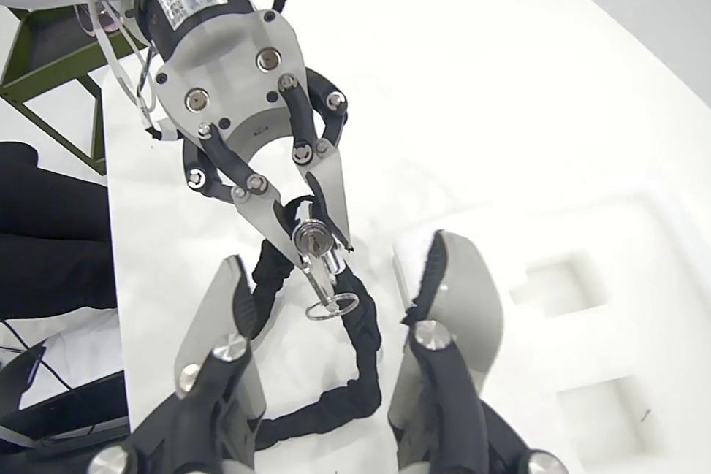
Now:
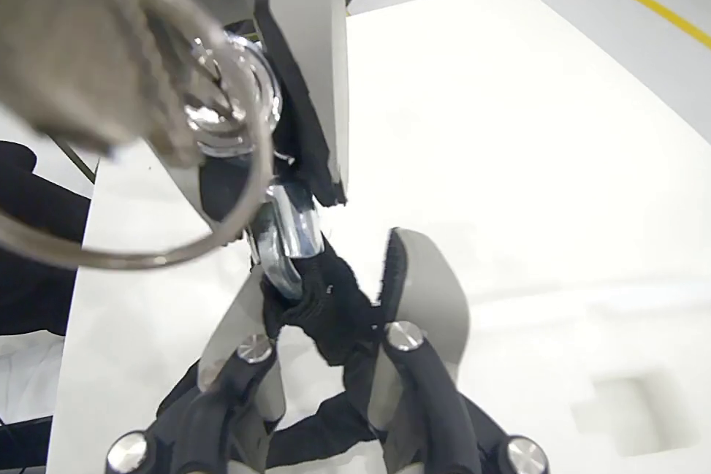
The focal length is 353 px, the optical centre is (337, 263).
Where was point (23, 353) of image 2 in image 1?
[69, 330]
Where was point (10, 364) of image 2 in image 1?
[62, 339]
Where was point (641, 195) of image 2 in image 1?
[580, 112]
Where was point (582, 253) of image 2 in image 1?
[528, 170]
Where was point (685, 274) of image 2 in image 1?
[614, 176]
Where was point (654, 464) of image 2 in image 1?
[577, 321]
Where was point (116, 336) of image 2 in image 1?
[161, 292]
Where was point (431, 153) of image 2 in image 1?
[397, 99]
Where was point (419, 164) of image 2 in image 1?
[388, 111]
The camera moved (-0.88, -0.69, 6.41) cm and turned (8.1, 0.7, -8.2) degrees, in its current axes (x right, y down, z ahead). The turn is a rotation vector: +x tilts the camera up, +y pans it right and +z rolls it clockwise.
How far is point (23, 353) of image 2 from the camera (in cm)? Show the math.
Match in image 1: (69, 330)
Lens distortion: too large to triangulate
Depth by eye: about 57.9 cm
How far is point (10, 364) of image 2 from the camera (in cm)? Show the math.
Match in image 1: (62, 339)
Lens distortion: too large to triangulate
Depth by eye: about 57.1 cm
